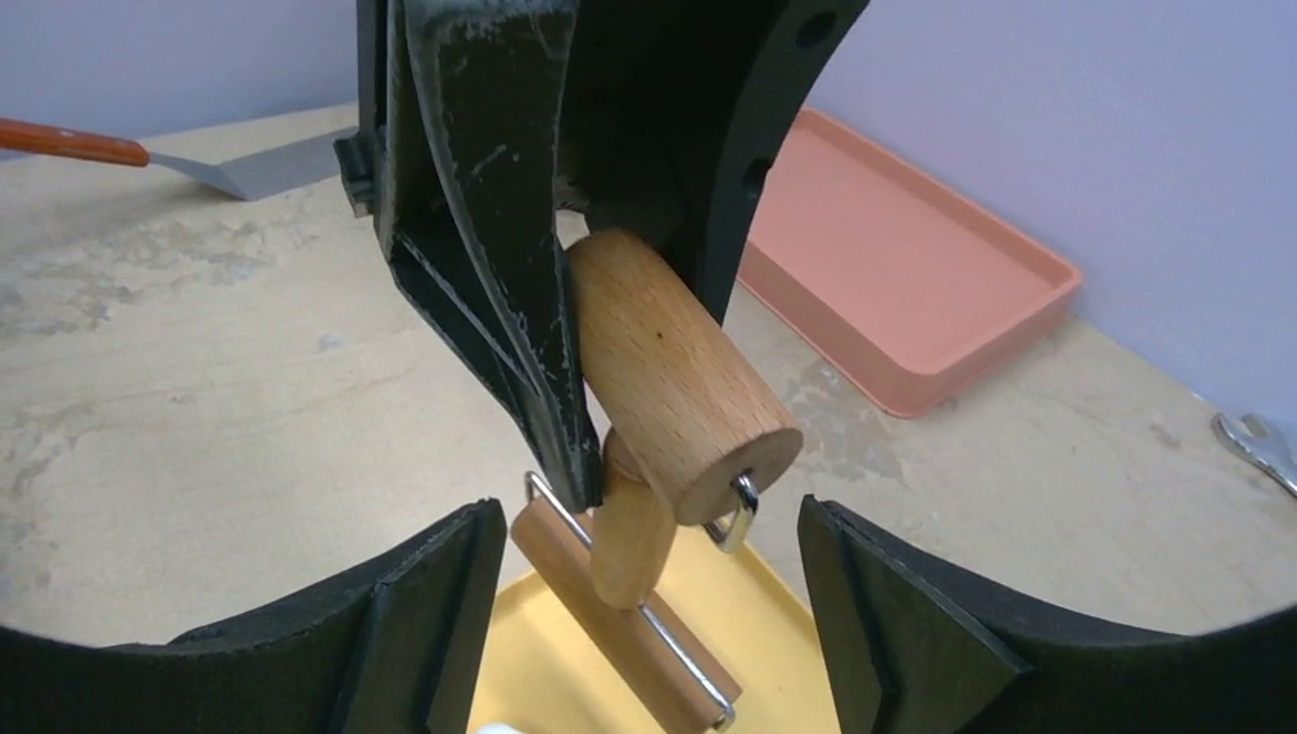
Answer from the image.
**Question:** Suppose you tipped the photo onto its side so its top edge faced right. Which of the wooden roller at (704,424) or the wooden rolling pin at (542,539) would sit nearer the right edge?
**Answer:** The wooden roller

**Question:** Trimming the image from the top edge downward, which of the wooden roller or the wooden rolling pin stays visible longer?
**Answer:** The wooden rolling pin

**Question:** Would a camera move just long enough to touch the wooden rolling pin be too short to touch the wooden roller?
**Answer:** No

